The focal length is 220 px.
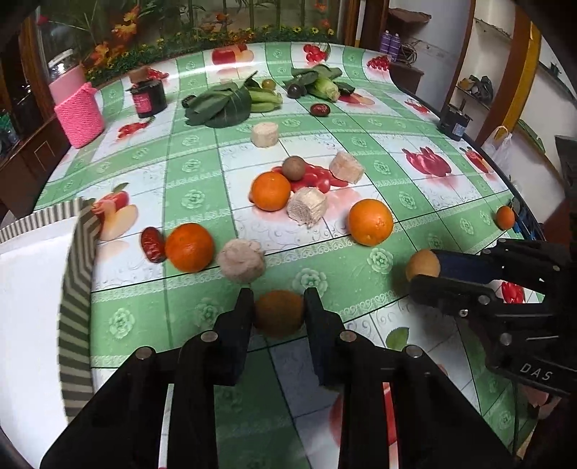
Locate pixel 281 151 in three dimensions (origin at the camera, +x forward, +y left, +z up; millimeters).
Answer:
(219, -4, 89)

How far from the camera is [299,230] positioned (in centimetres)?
16.5

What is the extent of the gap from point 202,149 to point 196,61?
0.315 metres

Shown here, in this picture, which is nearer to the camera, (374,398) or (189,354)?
(374,398)

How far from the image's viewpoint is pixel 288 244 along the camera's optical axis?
0.158 metres

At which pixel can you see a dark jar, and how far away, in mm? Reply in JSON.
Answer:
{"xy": [148, 97], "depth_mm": 258}

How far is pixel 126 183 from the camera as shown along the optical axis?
7.54 inches

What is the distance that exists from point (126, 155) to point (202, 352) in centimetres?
26.9

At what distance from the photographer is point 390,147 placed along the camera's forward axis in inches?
9.64

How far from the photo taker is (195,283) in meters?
0.139

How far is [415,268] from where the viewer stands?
4.51 inches

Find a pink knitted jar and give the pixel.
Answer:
[78, 108]

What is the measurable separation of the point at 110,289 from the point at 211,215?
102mm

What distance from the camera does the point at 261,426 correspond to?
0.089 meters

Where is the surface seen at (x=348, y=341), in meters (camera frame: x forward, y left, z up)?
(0.073, -0.026, -0.039)

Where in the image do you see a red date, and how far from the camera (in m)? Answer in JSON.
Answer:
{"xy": [152, 244], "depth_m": 0.137}

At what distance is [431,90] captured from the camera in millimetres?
1050

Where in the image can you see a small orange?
(505, 217)

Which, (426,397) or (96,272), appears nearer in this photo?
(426,397)

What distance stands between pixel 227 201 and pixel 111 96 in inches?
18.12

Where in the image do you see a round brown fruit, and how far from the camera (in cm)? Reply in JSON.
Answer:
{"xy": [278, 313], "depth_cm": 10.1}

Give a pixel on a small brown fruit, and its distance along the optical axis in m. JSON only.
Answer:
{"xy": [293, 168], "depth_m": 0.179}
